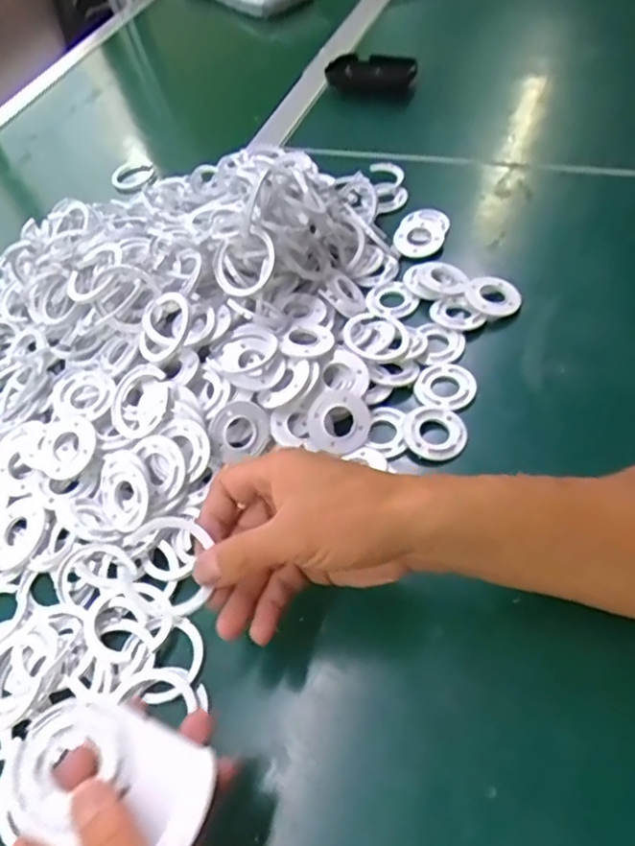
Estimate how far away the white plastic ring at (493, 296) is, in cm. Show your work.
Edge pixels: (465, 298), (522, 298)
Real size: about 4.6 cm
Size in the image = 522 - 465 = 57 px
Focal length: about 630 px
Depth = focal length * real size / size in the image = 630 * 4.6 / 57 = 50.8 cm
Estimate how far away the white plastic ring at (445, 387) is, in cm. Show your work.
Edge pixels: (413, 388), (477, 388)
Real size: about 4.8 cm
Size in the image = 477 - 413 = 64 px
Depth = focal length * real size / size in the image = 630 * 4.8 / 64 = 47.2 cm
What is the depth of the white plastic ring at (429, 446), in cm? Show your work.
Edge pixels: (402, 434), (467, 434)
Real size: about 4.6 cm
Size in the image = 467 - 402 = 65 px
Depth = focal length * real size / size in the image = 630 * 4.6 / 65 = 44.6 cm
